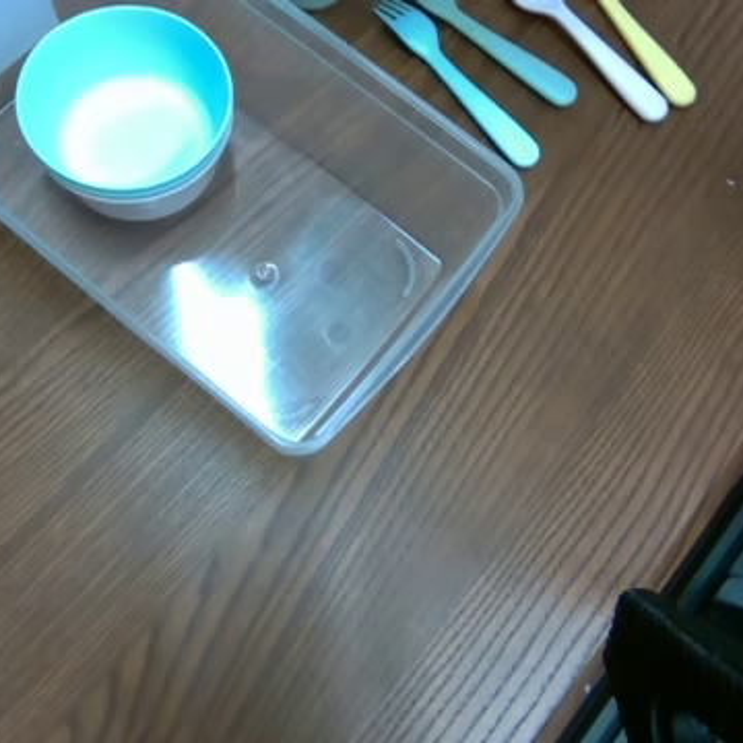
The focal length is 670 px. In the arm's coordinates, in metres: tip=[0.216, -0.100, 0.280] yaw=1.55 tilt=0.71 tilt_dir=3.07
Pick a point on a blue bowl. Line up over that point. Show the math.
Blue bowl: at (126, 89)
Spot straight below the gripper: (256, 562)
Offset right in the image: about -0.088 m
Offset up in the image: about 0.288 m
Image right, in the arm's axes = (cos(yaw), sin(yaw)) = (cos(1.55), sin(1.55)) = (0.021, 1.000)
Image up, in the arm's axes = (-sin(yaw), cos(yaw)) = (-1.000, 0.021)
Move = offset right * image right + offset up * image up = -0.088 * (0.021, 1.000) + 0.288 * (-1.000, 0.021) = (-0.290, -0.082) m
Goal = tip + move = (0.216, -0.100) + (-0.290, -0.082) = (-0.074, -0.182) m
Length of the move = sqrt((-0.290)^2 + (-0.082)^2) = 0.301 m
Lined up to begin with (within 0.02 m)? 0.301 >= 0.02, so no
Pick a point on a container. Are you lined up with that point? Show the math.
Container: at (287, 289)
Spot straight below the gripper: (256, 562)
Offset right in the image: about 0.017 m
Offset up in the image: about 0.164 m
Image right, in the arm's axes = (cos(yaw), sin(yaw)) = (cos(1.55), sin(1.55)) = (0.021, 1.000)
Image up, in the arm's axes = (-sin(yaw), cos(yaw)) = (-1.000, 0.021)
Move = offset right * image right + offset up * image up = 0.017 * (0.021, 1.000) + 0.164 * (-1.000, 0.021) = (-0.164, 0.020) m
Goal = tip + move = (0.216, -0.100) + (-0.164, 0.020) = (0.052, -0.080) m
Length of the move = sqrt((-0.164)^2 + 0.020^2) = 0.165 m
Lined up (within 0.02 m)? 0.165 >= 0.02, so no
